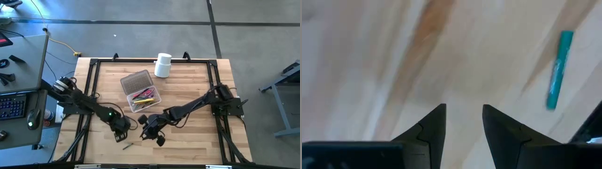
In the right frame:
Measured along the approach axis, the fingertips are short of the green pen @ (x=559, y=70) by 3.5 cm.
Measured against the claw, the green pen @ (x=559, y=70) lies right.
